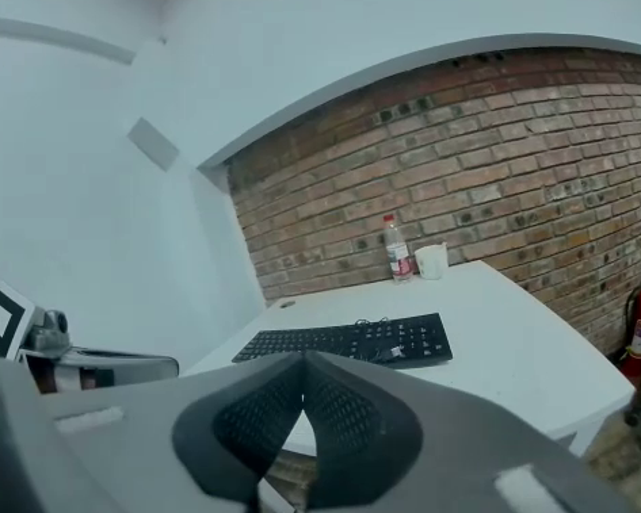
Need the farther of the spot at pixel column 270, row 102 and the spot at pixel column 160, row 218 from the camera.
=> the spot at pixel column 160, row 218
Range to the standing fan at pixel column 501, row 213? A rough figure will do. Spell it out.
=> standing fan not found
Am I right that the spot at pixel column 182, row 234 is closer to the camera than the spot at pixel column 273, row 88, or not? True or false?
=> false
